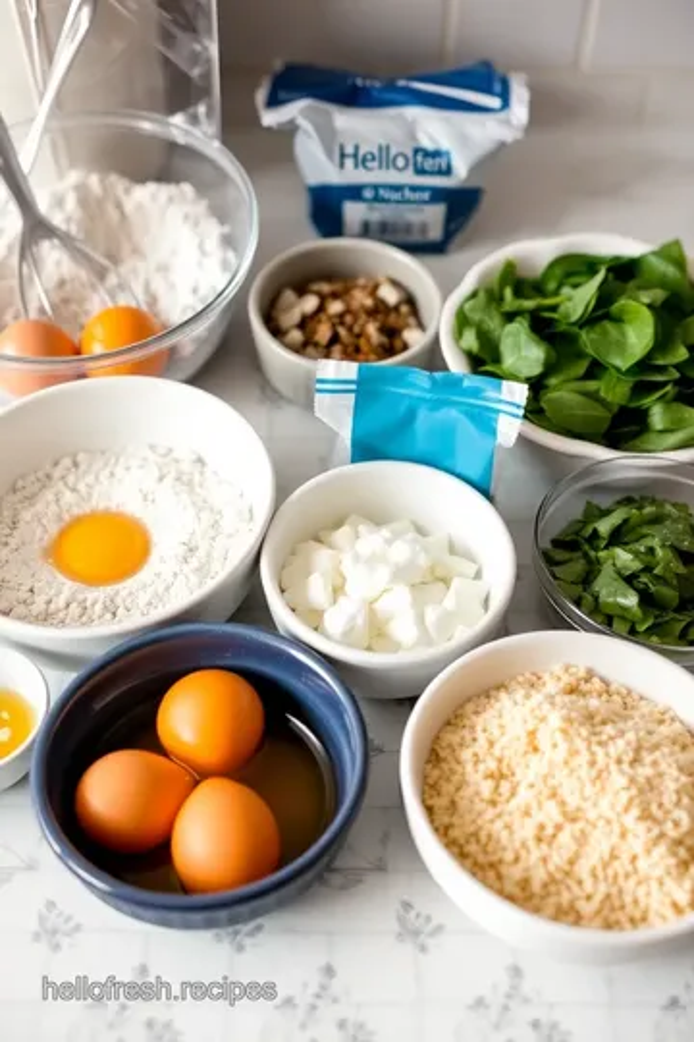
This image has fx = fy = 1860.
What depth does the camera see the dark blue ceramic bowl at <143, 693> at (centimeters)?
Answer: Around 85.5 centimeters.
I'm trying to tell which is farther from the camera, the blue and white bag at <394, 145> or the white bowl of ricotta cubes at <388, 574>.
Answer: The blue and white bag is farther.
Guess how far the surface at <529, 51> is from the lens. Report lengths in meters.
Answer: That's 1.105 meters.
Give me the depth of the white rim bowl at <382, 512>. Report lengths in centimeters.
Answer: 92.6 centimeters or so.
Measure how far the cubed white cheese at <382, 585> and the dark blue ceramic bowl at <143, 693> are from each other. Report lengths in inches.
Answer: The distance is about 4.8 inches.
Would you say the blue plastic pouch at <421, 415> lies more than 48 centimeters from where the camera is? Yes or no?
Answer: Yes
